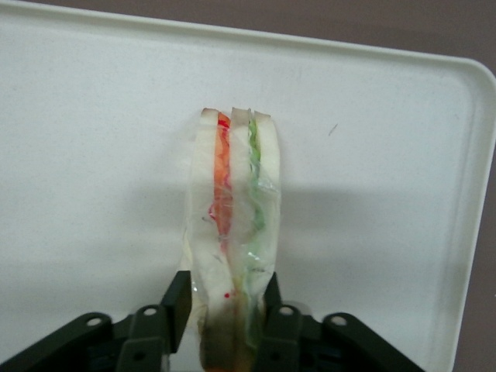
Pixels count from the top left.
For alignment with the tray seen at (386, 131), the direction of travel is right.
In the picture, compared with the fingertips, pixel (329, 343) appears lower.
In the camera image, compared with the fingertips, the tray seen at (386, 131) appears higher.
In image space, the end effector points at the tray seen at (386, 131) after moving up.
